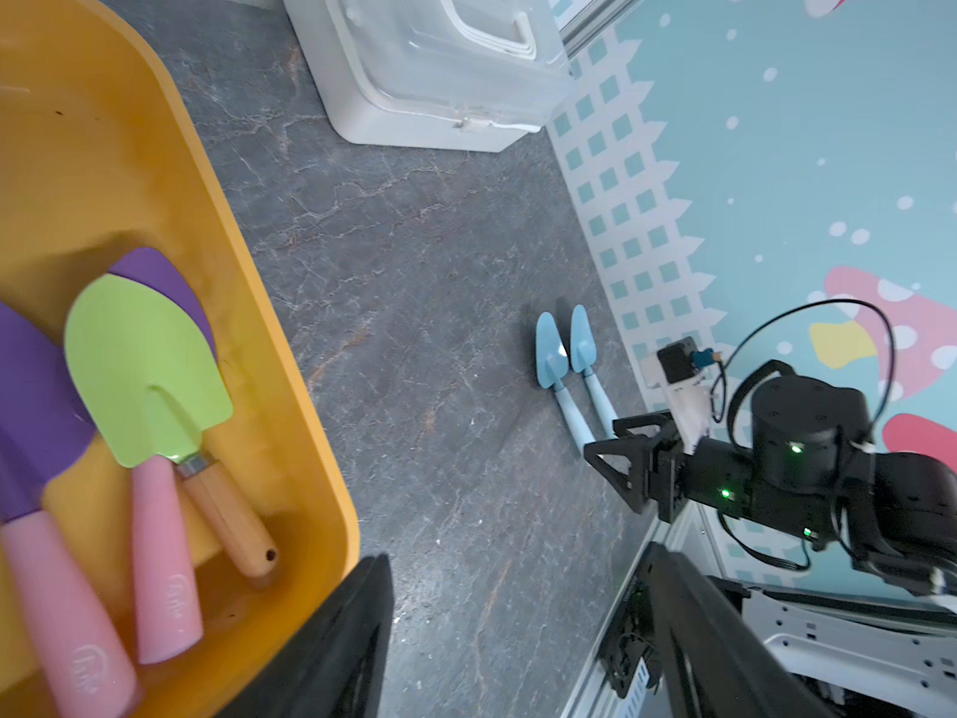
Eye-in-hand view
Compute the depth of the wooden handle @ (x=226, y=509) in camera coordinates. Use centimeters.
24.5

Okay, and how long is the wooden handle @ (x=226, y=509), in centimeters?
7.1

